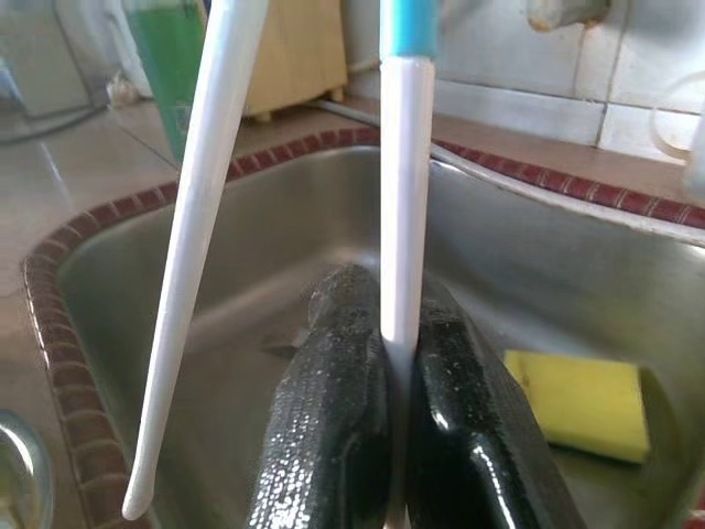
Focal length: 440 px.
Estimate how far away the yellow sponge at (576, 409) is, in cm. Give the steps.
Real size ≈ 6.8 cm
Edges: (572, 446), (582, 358)
Size in pixels = √((582 − 572)² + (446 − 358)²) = 89 px
Distance = focal length × real size ÷ size in pixels = 440 × 6.8 ÷ 89 = 33.6 cm
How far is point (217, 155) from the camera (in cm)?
6.9
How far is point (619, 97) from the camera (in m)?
0.346
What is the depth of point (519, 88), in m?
0.407
